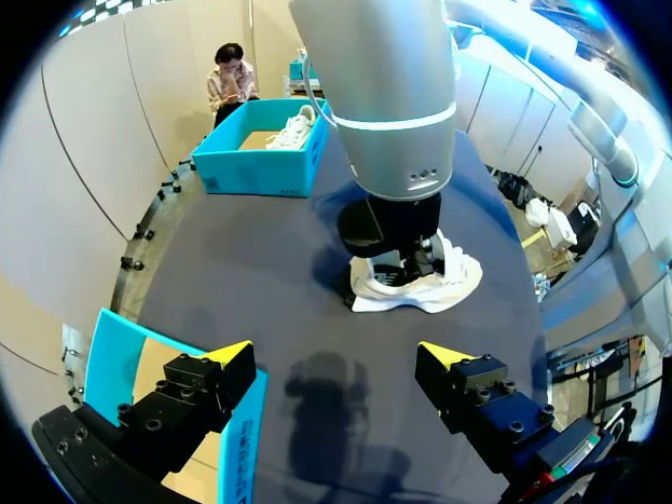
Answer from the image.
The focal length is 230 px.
the point at 293,95 compared to the sneaker near 426,287, nearer	the sneaker near 426,287
farther target (the point at 524,214, the point at 305,220)	the point at 524,214
the point at 240,90 camera depth	1345 mm
farther item, the point at 417,96 vs the point at 346,196	the point at 346,196
the point at 422,91 distance from lens	102 mm
distance between the sneaker near 426,287 and the point at 293,95	1978 mm
